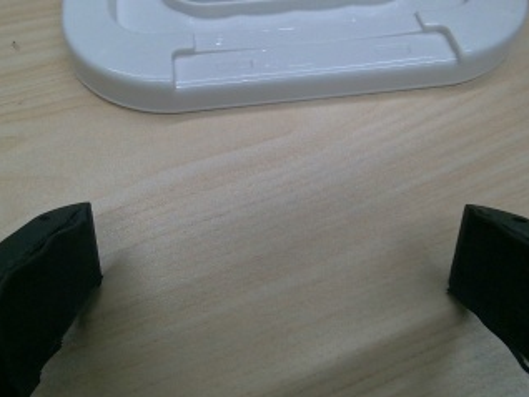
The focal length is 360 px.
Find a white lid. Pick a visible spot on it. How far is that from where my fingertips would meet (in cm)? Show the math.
Where the fingertips would meet: pixel (275, 219), depth ~ 11.2 cm
White lid: pixel (290, 75), depth ~ 11.5 cm
Forward = object depth - fingertip depth = 11.5 - 11.2 = 0.3 cm
Right of the fingertips ~ 0.5 cm
Down from the fingertips ~ -4.6 cm
Total distance = sqrt(forward**2 + right**2 + down**2) = sqrt(0.3**2 + 0.5**2 + (-4.6)**2) = 4.6 cm
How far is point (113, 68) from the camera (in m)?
0.113
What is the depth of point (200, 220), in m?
0.104
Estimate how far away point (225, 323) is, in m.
0.092
